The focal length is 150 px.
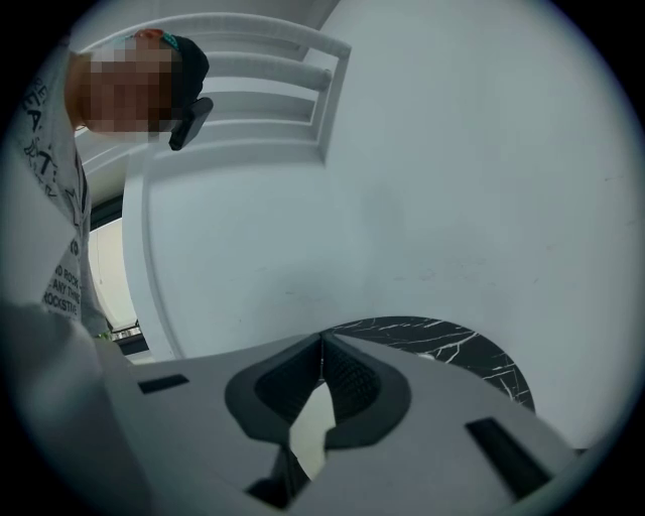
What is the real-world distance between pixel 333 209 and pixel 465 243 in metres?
0.663

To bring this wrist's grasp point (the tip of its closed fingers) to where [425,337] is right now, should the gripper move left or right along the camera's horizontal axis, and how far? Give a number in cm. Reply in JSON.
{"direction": "right", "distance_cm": 36.5}

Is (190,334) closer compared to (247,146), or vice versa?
(190,334)

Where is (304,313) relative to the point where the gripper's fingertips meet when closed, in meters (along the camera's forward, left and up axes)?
(0.599, 0.084, -0.222)

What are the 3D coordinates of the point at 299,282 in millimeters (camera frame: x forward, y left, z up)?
(713, 114, -122)

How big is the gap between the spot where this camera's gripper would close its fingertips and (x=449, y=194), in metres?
0.529

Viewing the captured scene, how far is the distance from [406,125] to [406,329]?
76.5 cm

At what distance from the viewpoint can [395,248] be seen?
1.968 feet

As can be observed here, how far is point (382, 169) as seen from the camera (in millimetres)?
548

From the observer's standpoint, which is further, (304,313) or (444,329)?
(304,313)

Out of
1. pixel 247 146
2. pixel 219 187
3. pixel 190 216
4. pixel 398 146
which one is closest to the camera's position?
pixel 398 146

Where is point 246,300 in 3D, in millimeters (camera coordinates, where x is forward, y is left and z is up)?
(591, 328, -186)

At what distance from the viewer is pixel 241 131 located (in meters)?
0.638

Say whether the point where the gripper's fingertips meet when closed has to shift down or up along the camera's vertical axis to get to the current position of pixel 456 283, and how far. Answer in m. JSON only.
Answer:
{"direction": "down", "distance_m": 0.035}

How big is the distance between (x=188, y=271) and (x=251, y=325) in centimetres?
34.2

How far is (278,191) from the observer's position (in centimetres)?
71.3

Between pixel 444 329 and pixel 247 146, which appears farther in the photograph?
pixel 247 146

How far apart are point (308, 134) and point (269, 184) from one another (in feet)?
1.667

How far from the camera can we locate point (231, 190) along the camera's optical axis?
23.73 inches

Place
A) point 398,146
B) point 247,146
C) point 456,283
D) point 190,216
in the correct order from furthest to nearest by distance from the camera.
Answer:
point 247,146, point 190,216, point 398,146, point 456,283

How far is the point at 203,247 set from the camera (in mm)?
528

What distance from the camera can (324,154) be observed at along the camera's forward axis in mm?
836

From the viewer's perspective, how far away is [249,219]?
63.3 cm

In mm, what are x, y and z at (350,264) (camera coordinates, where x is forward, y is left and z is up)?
(865, -152, -43)

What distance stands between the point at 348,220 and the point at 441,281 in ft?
1.778

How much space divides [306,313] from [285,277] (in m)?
0.206

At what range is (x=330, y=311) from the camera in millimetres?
770
